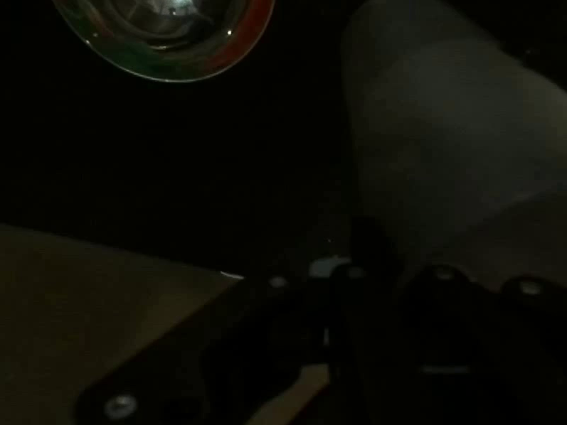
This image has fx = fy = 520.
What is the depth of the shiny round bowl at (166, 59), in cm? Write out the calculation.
Actual span ≈ 11.5 cm
Edge pixels: (58, 12), (272, 12)
Span in pixels = 272 - 58 = 214 px
Distance = focal length × actual span / span in pixels = 520 × 11.5 / 214 = 27.9 cm
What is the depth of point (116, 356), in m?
0.39
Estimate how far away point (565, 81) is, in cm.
33.6
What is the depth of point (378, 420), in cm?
7.3
